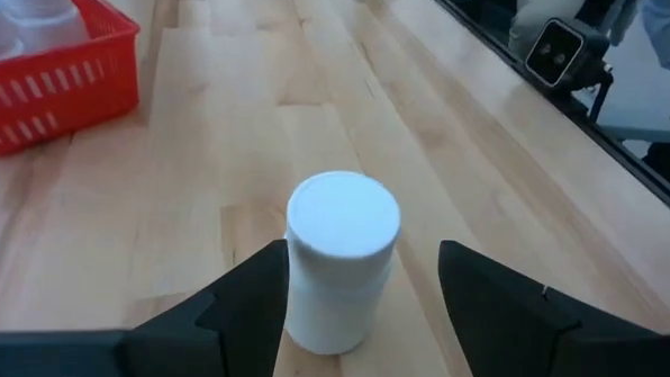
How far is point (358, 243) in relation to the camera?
0.346 feet

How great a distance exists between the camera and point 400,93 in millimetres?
299

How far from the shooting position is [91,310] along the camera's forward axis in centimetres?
15.5

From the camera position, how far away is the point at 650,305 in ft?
0.596

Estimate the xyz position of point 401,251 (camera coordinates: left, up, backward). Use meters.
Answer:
(-0.035, -0.033, -0.191)

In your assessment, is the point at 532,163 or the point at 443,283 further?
the point at 532,163

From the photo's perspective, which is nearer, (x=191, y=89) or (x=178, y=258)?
(x=178, y=258)

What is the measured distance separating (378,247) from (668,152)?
945 millimetres

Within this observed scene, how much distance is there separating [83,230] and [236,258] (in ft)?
0.261

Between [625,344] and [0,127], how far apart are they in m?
0.271

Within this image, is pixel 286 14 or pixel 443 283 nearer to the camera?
pixel 443 283

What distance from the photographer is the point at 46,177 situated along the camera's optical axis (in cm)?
20.3

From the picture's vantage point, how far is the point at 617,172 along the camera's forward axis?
253mm

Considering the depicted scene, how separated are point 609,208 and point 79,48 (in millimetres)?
325

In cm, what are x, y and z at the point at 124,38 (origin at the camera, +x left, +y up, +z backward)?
(12.2, 8.6, -20.8)

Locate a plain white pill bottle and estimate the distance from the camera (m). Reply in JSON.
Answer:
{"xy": [341, 262], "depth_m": 0.103}

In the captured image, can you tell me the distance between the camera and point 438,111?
0.285 meters

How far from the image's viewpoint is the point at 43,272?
16.4 cm
